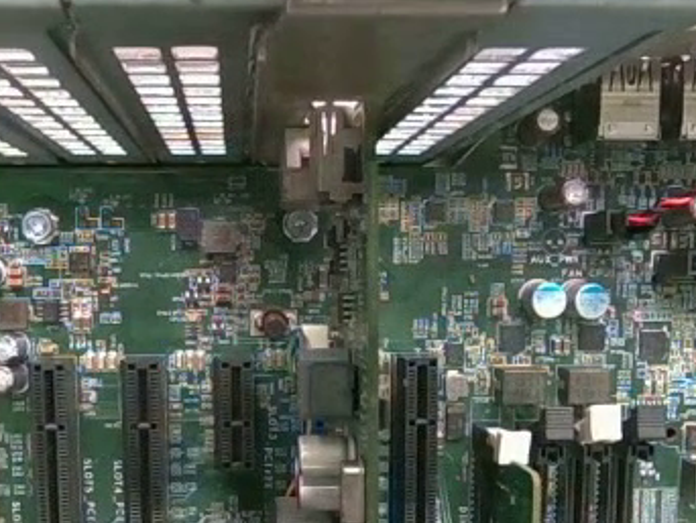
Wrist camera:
Estimate the camera's range to the surface at (680, 412).

0.195 m

Estimate the camera's range to the surface at (228, 64).

0.096 m

Q: distance between the surface at (564, 196) and the surface at (680, 412)?

0.061 m

Which of the two, the surface at (564, 196) or the surface at (556, 39), is further from the camera?

the surface at (564, 196)

between the surface at (412, 98) and the surface at (662, 178) which is further from camera

the surface at (662, 178)

camera to the surface at (456, 373) distance pls

0.187 m

How much distance lies between the surface at (662, 178) and the surface at (456, 373), point to point?

0.065 m

